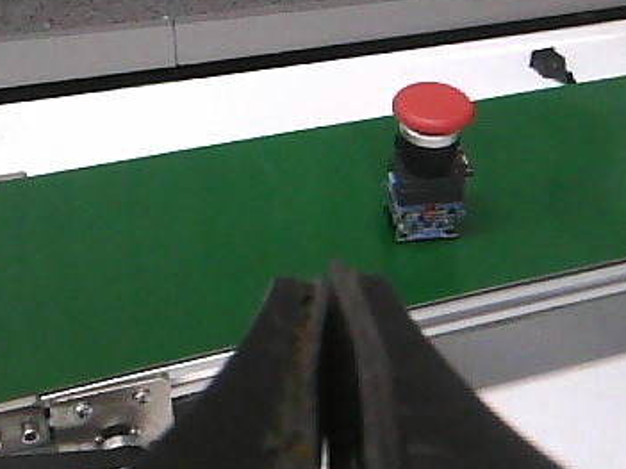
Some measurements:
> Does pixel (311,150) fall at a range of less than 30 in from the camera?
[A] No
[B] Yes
[B] Yes
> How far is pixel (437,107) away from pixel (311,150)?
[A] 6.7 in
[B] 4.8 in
[B] 4.8 in
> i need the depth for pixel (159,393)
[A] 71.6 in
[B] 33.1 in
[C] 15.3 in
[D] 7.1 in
[C] 15.3 in
